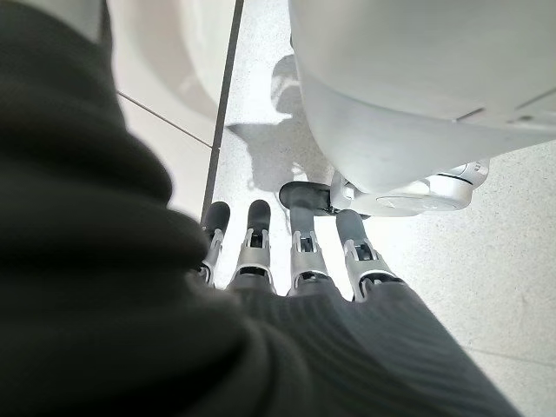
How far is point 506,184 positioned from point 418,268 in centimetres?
21.9

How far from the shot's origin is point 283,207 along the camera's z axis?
1.779ft

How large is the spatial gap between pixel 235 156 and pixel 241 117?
3.30 inches

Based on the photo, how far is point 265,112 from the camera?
1.778 feet

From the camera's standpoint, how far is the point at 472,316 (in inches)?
19.06

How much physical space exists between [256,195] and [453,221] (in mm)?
387

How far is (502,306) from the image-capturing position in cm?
47.0

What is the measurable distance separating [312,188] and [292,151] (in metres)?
0.094

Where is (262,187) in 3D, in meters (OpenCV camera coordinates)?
(0.015, -0.051, 0.548)

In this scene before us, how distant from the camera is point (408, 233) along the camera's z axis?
51.1 centimetres

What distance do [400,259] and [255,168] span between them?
345 millimetres

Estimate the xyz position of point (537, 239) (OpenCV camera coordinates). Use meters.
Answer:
(0.511, 0.051, 0.455)

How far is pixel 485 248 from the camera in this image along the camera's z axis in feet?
1.576

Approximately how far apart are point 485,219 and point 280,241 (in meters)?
0.389

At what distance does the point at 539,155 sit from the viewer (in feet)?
1.496

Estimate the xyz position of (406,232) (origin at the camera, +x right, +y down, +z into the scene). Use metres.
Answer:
(0.298, 0.042, 0.512)

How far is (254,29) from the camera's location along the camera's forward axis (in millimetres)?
542

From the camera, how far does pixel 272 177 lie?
54.4 cm
